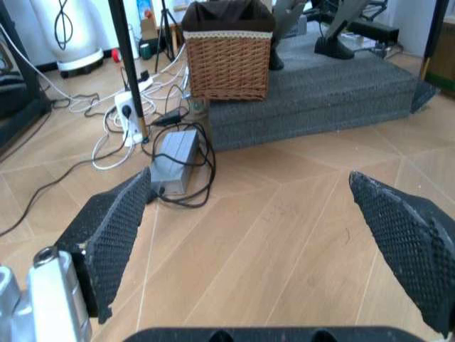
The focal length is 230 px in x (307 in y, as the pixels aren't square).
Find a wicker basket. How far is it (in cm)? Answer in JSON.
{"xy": [228, 60], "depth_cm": 82.0}
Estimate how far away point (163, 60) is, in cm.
196.7
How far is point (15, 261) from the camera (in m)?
0.670
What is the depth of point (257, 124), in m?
0.870
